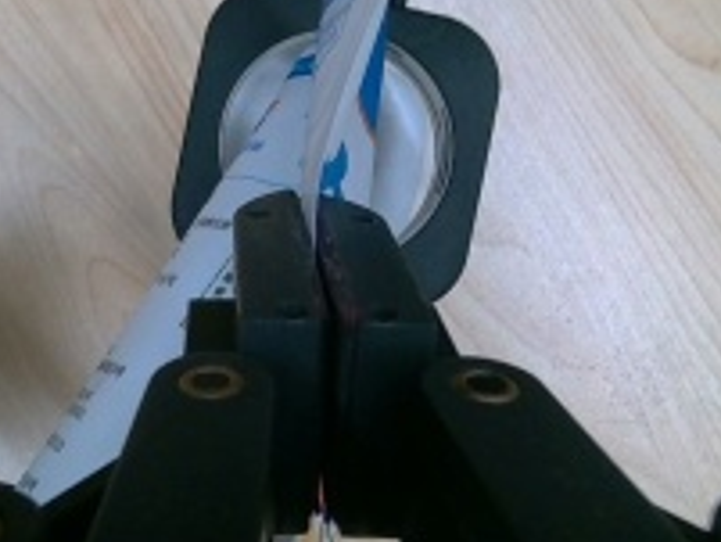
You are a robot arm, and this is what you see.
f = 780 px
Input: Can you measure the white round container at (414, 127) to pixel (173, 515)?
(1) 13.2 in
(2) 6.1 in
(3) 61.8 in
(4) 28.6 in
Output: 2
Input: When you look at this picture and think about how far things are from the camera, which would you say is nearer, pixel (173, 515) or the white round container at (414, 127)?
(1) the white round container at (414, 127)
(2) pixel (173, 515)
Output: 2
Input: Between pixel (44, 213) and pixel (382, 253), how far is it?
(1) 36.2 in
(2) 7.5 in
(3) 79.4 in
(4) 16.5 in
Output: 2
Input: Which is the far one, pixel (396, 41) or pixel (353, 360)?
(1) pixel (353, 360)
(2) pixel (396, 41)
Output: 2
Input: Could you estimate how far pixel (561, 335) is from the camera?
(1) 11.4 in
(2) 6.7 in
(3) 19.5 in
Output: 1
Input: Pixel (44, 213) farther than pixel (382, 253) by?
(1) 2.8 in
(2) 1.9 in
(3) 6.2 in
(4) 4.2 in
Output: 3
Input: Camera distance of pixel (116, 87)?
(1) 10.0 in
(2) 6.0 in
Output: 1
